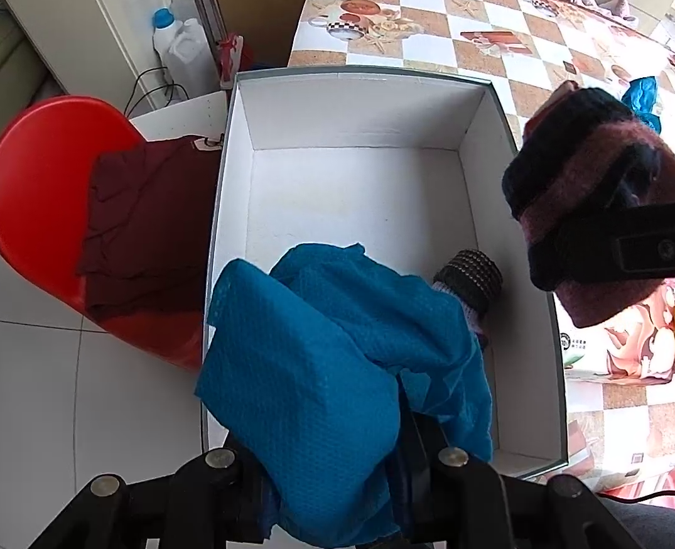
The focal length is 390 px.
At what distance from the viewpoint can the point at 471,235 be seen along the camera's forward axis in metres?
0.326

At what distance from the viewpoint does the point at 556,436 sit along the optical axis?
18.7 cm

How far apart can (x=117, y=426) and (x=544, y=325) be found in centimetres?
93.1

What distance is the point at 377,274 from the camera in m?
0.108

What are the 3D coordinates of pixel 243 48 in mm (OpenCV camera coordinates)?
(-258, -629, 914)

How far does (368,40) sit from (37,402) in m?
1.125

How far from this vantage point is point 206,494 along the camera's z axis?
0.211 ft

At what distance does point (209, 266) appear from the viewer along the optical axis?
0.679 feet

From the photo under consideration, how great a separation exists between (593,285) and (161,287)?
58.7 cm

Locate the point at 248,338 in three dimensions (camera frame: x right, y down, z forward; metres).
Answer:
(-0.019, 0.014, 0.082)

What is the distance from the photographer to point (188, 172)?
0.603 metres

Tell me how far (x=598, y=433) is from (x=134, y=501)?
14.16 inches

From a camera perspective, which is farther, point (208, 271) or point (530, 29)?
point (530, 29)

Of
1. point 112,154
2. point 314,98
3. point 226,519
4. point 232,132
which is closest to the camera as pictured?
point 226,519

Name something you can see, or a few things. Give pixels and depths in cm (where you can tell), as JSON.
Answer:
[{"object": "blue mesh cloth", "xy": [318, 375]}, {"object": "dark knitted roll", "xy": [468, 281], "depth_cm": 25.8}, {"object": "red chair", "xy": [29, 186], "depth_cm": 43.6}, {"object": "open white box", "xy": [361, 186], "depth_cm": 33.7}, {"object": "maroon garment", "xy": [142, 211], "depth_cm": 57.8}]

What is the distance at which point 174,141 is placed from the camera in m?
0.622

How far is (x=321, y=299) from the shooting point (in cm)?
10.0

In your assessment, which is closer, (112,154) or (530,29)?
(530,29)
